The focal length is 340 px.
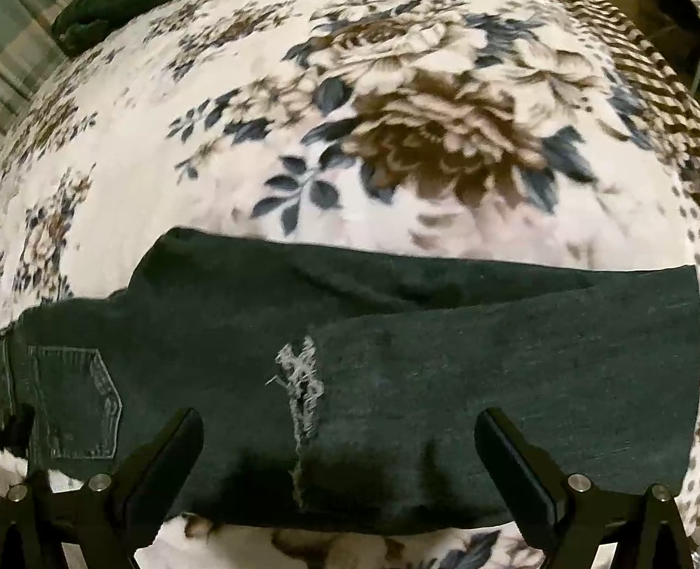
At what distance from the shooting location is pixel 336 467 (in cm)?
17.6

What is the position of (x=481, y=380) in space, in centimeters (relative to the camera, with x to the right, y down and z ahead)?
(7.4, 5.2, 17.1)

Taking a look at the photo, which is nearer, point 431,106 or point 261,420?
point 261,420

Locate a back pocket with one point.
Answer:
(78,403)

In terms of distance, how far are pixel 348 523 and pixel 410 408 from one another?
0.087m

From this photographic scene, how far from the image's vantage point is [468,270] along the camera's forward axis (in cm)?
19.9

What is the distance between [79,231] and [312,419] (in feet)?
1.186

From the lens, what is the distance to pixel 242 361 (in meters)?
0.211

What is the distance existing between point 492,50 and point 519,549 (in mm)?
457

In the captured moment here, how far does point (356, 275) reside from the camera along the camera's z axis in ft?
0.694

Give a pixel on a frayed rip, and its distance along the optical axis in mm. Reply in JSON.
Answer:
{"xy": [305, 392], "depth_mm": 191}

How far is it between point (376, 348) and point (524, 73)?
30.7cm

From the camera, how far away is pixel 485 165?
0.228 meters

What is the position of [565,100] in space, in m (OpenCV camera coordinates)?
(0.208, -0.183, 0.239)

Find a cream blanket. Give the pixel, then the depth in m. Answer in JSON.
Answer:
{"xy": [395, 107], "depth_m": 0.263}

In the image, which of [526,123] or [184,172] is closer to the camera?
[526,123]

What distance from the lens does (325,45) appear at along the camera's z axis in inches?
12.83

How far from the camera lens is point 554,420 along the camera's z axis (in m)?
0.151

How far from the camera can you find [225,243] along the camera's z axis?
9.20 inches

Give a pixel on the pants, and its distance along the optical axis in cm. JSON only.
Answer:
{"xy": [395, 370], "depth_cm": 18.7}

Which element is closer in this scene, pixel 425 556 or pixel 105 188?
pixel 425 556
